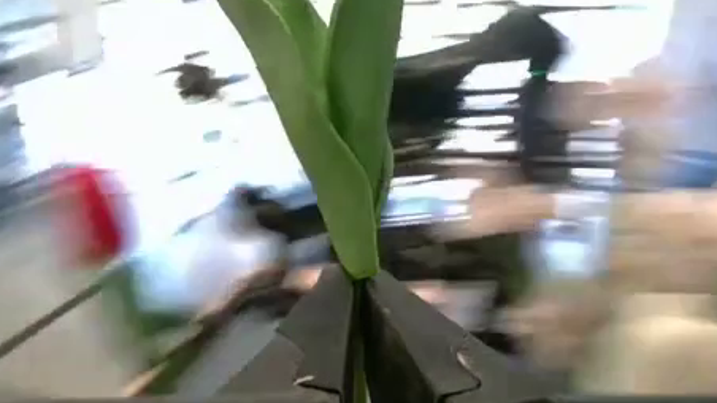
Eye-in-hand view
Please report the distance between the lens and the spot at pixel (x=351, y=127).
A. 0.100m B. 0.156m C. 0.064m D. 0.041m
A
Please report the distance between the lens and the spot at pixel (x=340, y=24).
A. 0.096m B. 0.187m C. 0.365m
A
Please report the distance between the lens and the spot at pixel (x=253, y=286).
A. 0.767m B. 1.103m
A
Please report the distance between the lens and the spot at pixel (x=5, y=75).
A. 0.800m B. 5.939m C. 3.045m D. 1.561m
C
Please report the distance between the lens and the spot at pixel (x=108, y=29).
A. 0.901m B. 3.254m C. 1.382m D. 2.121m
B
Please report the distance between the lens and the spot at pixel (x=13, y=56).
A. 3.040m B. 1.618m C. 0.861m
A
